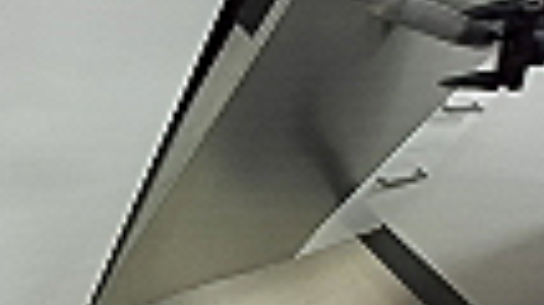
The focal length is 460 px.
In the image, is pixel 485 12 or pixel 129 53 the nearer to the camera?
pixel 129 53

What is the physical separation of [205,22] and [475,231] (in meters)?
1.24

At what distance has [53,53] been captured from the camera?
1.196 ft

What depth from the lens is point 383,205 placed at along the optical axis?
4.743ft

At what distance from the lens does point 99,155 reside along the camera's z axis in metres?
0.47

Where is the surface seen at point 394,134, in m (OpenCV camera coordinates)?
(0.247, -0.036, 0.997)

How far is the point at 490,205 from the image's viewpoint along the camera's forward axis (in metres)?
1.40

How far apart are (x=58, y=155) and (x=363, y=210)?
3.349 feet

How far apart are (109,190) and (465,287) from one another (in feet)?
4.15

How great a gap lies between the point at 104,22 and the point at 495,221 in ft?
4.31

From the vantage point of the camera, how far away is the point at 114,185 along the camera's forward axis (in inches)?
20.84

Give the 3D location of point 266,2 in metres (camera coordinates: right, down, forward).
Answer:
(-0.006, -0.146, 0.460)

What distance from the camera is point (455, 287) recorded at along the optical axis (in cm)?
148.8

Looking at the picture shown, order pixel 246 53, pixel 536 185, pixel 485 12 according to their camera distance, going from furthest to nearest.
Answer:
pixel 536 185
pixel 485 12
pixel 246 53

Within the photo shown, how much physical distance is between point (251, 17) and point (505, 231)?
1192 millimetres

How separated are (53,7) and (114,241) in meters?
0.39

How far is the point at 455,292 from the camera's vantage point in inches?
58.72

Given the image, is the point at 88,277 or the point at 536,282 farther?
the point at 536,282

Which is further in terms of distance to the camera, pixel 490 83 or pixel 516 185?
pixel 516 185

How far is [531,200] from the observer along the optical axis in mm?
1339

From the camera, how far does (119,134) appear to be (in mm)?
472

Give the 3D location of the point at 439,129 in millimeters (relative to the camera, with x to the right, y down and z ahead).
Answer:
(415, -56, 1231)

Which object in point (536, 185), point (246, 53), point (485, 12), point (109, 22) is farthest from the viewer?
point (536, 185)
